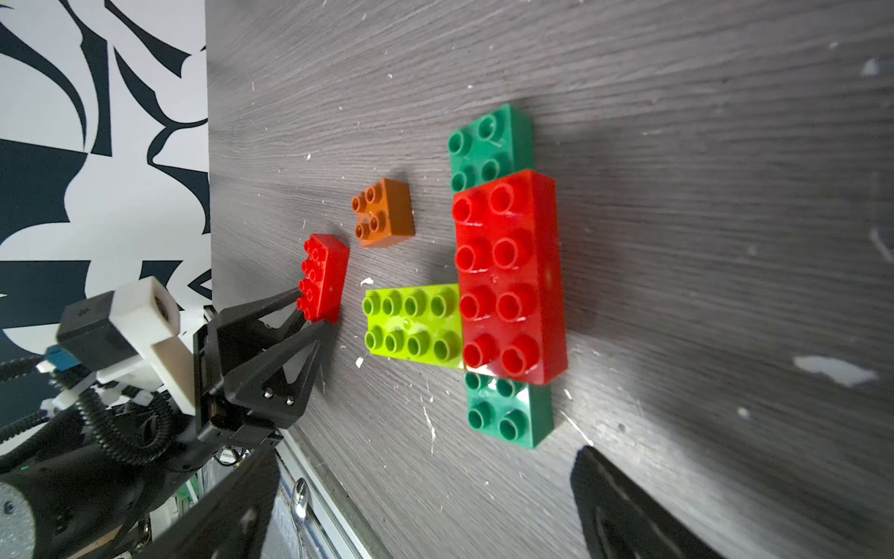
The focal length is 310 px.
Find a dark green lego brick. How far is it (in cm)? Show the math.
Position in the image: (510, 408)
Opposite edges: (468, 405), (552, 418)
Apparent size = √((552 − 468)² + (418 − 405)²) = 85 px
Real size ≈ 3.6 cm
Distance = focal length × real size ÷ apparent size = 310 × 3.6 ÷ 85 = 13.1 cm
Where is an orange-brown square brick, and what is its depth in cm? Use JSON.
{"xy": [383, 210], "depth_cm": 18.4}
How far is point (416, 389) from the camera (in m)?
0.202
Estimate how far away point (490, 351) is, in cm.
11.1
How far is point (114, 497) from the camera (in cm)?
19.9
